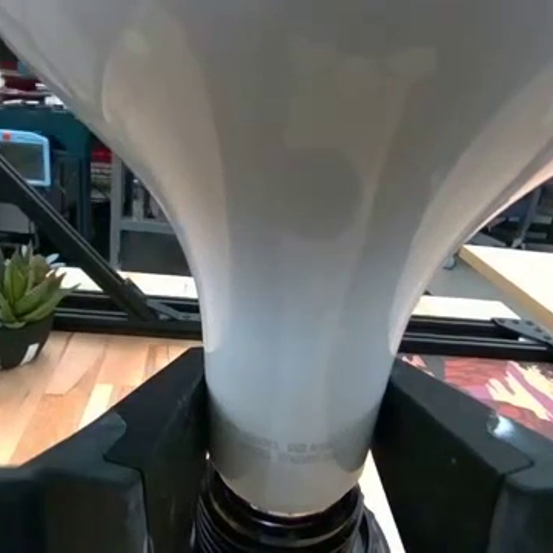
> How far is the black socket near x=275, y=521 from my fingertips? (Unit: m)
0.032 m
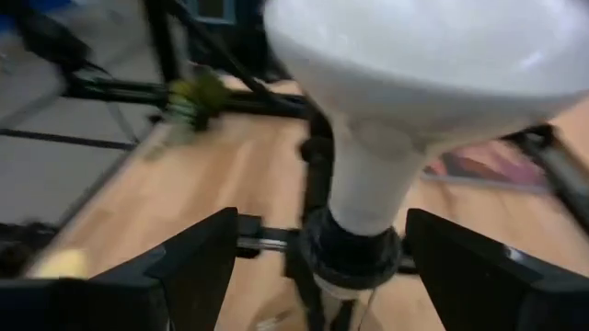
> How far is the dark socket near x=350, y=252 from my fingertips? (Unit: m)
0.059 m
